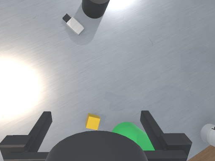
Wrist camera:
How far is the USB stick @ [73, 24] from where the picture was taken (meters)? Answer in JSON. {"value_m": 0.234}
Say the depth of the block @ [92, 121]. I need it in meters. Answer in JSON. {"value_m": 0.233}
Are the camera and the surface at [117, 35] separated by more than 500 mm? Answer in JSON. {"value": false}
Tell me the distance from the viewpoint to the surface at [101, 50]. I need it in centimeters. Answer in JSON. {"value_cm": 25.7}
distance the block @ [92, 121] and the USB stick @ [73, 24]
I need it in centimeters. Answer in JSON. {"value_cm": 18.2}
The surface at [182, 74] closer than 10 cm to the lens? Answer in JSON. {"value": false}
